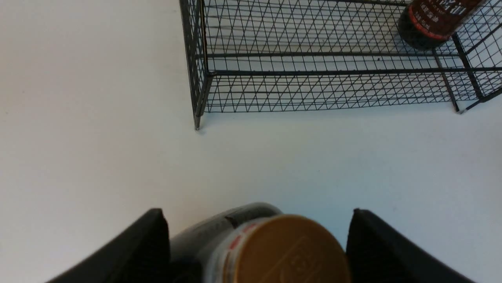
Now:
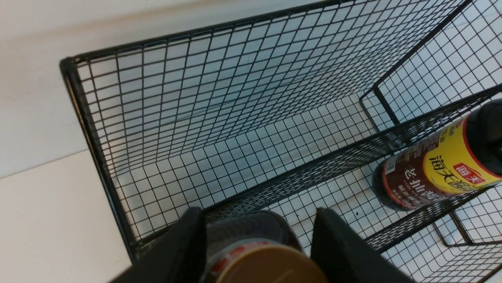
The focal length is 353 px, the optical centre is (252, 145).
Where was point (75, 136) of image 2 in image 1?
out of view
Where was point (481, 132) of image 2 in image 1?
out of view
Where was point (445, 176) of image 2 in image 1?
out of view
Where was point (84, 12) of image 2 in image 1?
out of view
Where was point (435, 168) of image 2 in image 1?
out of view
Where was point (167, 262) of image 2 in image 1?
on the gripper
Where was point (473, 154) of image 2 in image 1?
out of view
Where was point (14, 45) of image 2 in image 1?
out of view
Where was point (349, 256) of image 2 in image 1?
on the gripper
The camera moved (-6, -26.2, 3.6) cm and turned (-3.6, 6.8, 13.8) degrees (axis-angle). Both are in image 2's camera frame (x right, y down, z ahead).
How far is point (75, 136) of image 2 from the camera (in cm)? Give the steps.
Same point in image 1: out of view, so can't triangulate
Estimated depth ≈ 36.4 cm
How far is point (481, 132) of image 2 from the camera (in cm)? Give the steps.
Same point in image 1: out of view, so can't triangulate
Estimated depth ≈ 28.4 cm
